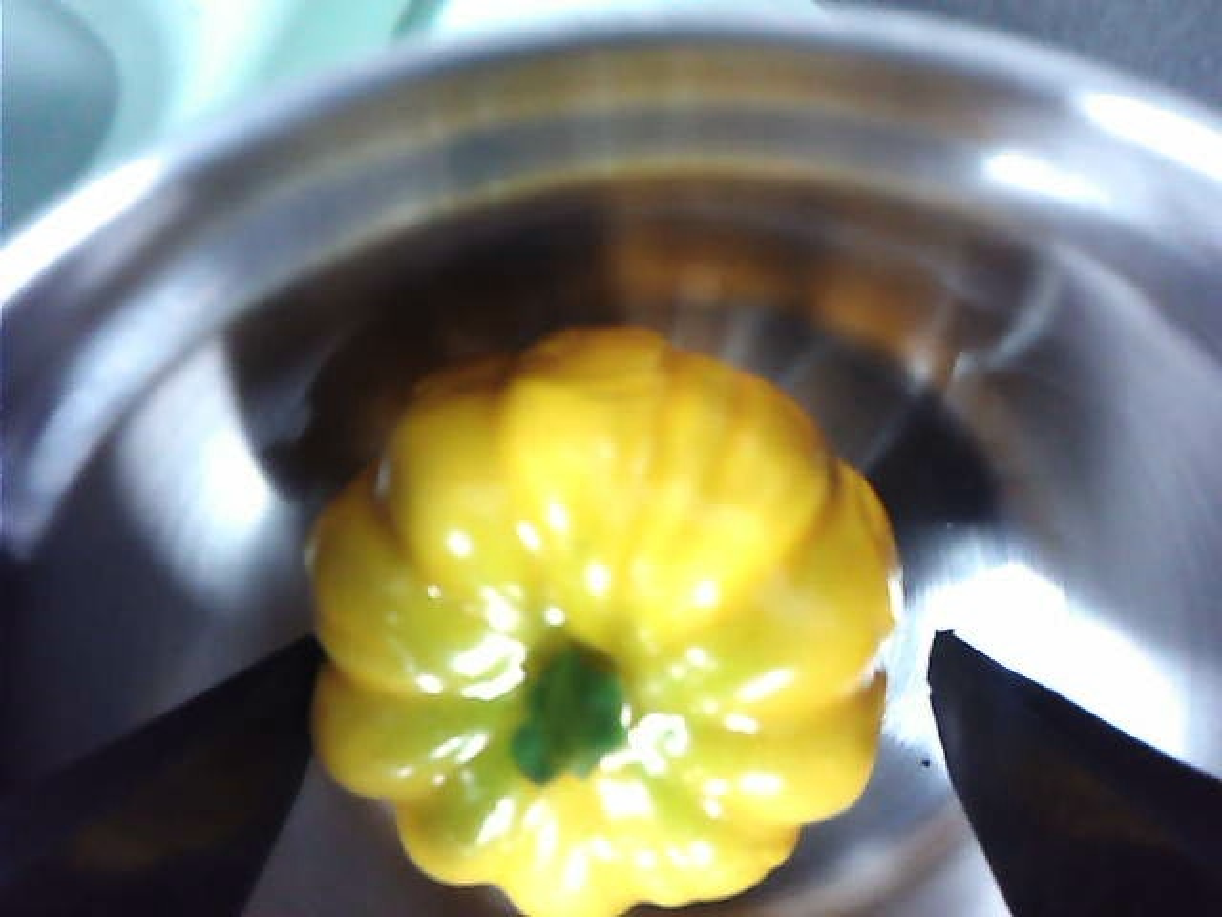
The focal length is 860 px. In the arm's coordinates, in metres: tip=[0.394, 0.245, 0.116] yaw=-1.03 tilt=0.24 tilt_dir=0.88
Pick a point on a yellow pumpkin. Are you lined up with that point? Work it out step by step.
Yellow pumpkin: at (611, 595)
Going straight down, the gripper lands at: (633, 662)
Offset right in the image: about -0.001 m
Offset up in the image: about 0.018 m
Image right, in the arm's axes = (cos(yaw), sin(yaw)) = (cos(-1.03), sin(-1.03)) = (0.515, -0.857)
Image up, in the arm's axes = (-sin(yaw), cos(yaw)) = (0.857, 0.515)
Move = offset right * image right + offset up * image up = -0.001 * (0.515, -0.857) + 0.018 * (0.857, 0.515) = (0.015, 0.010) m
New position = tip + move = (0.394, 0.245) + (0.015, 0.010) = (0.409, 0.255) m
Length of the move = sqrt(0.015^2 + 0.010^2) = 0.018 m
Lined up (within 0.02 m)? 0.018 < 0.02, so yes
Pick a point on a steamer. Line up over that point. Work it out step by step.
Steamer: at (631, 155)
Going straight down, the gripper lands at: (633, 662)
Offset right in the image: about -0.002 m
Offset up in the image: about 0.072 m
Image right, in the arm's axes = (cos(yaw), sin(yaw)) = (cos(-1.03), sin(-1.03)) = (0.515, -0.857)
Image up, in the arm's axes = (-sin(yaw), cos(yaw)) = (0.857, 0.515)
Move = offset right * image right + offset up * image up = -0.002 * (0.515, -0.857) + 0.072 * (0.857, 0.515) = (0.061, 0.039) m
New position = tip + move = (0.394, 0.245) + (0.061, 0.039) = (0.455, 0.284) m
Length of the move = sqrt(0.061^2 + 0.039^2) = 0.072 m
Lined up already (within 0.02 m)? 0.072 >= 0.02, so no
